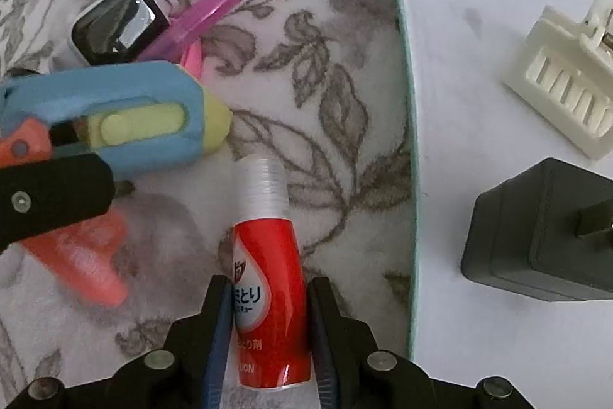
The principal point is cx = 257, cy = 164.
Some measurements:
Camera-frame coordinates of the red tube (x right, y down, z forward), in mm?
1, 23, 111

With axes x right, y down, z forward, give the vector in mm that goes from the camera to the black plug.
63, 12, 67

